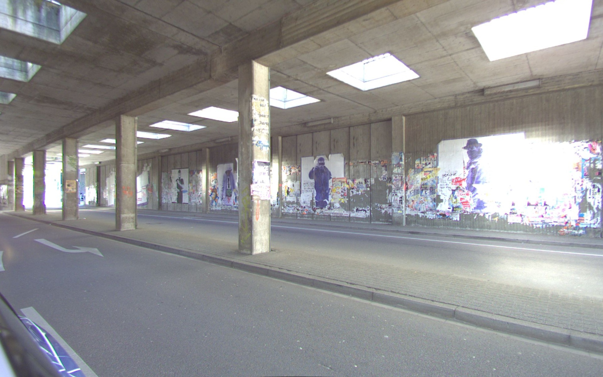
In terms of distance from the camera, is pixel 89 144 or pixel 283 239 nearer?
pixel 283 239

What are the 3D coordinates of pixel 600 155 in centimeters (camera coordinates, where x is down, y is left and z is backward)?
(-93, -892, -921)

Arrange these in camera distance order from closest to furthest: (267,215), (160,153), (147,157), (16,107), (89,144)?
1. (267,215)
2. (16,107)
3. (89,144)
4. (160,153)
5. (147,157)

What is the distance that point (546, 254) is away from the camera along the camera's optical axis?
7238 mm

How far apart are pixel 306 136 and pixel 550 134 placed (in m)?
9.99

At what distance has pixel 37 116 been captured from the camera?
13824 millimetres

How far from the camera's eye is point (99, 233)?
35.8ft

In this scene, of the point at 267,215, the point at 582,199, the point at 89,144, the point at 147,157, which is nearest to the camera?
the point at 267,215

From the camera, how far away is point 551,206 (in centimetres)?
996

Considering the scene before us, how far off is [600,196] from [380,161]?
23.1ft

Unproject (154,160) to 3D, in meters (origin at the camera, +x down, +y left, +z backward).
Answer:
(-2.28, 12.54, -27.60)

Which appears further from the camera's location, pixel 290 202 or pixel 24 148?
pixel 24 148

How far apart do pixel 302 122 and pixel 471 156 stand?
26.1 feet

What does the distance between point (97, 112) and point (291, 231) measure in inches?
362

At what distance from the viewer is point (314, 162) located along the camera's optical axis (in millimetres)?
16126

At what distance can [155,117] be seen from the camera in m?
14.3

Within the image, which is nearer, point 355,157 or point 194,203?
point 355,157

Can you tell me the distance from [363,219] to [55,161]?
111 ft

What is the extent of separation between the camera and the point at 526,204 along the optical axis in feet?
34.1

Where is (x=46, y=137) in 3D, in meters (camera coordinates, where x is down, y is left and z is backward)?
(-2.81, 14.54, -18.22)

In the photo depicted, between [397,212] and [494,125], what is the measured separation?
4.65m

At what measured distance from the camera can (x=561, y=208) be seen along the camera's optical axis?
9.79 meters

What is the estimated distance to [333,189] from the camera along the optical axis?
50.4ft
